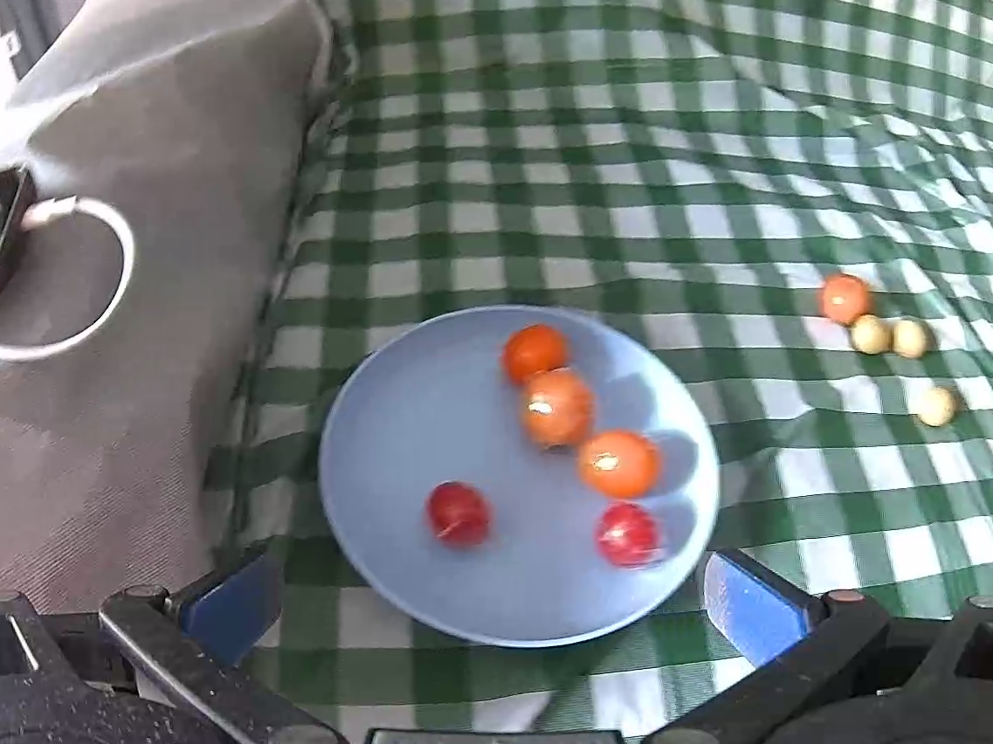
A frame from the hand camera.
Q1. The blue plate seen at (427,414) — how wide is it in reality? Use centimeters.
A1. 19.3 centimeters

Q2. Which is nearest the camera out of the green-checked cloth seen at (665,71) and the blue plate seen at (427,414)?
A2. the blue plate

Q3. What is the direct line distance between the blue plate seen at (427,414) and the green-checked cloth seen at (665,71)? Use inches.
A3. 16.6 inches

